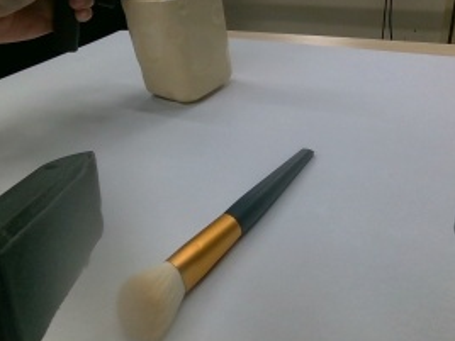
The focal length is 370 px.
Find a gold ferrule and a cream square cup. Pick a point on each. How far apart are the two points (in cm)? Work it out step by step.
Gold ferrule: at (206, 248), depth ~ 19.9 cm
Cream square cup: at (177, 27), depth ~ 34.5 cm
Gap across the image ~ 16.9 cm
Depth gap = 34.5 - 19.9 = 14.6 cm
Straight-line distance = sqrt(gap across the image**2 + depth gap**2) = sqrt(16.9**2 + 14.6**2) = 22.3 cm
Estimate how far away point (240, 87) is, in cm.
40.9
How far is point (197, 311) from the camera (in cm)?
18.5
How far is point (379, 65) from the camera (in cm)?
41.3
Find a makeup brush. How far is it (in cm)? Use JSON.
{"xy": [153, 290], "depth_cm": 17.0}
